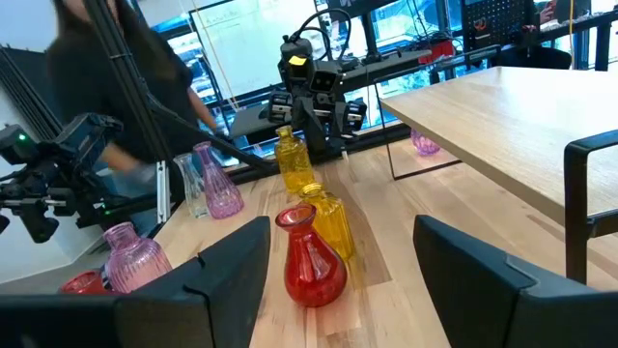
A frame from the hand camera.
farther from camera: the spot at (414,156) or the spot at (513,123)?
spot at (414,156)
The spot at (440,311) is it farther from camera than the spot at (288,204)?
Nope
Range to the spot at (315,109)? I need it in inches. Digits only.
22.3
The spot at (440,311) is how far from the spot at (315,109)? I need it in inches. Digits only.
19.8
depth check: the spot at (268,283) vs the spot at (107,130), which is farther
spot at (107,130)
